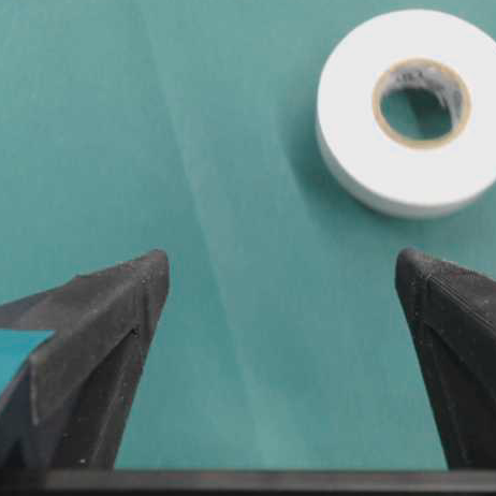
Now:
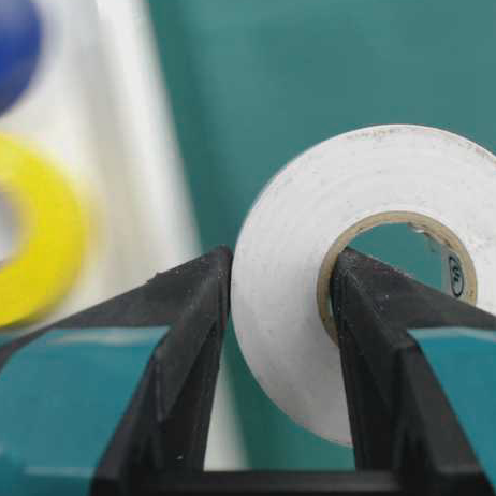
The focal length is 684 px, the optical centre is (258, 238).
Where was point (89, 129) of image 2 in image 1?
out of view
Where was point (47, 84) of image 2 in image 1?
out of view
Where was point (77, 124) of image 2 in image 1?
out of view
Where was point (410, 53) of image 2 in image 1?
[9, 7]
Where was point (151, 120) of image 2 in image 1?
out of view
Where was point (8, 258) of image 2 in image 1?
out of view
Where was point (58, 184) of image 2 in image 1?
out of view
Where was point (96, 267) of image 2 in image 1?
out of view
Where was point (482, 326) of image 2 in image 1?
on the gripper
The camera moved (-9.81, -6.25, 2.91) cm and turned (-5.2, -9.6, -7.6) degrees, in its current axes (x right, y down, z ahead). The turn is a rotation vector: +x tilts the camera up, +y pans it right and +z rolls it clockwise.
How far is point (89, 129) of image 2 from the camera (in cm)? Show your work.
In image 1: out of view, so can't triangulate
Depth ≈ 27.0 cm
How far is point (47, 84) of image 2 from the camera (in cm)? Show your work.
In image 1: out of view, so can't triangulate
Depth ≈ 27.5 cm
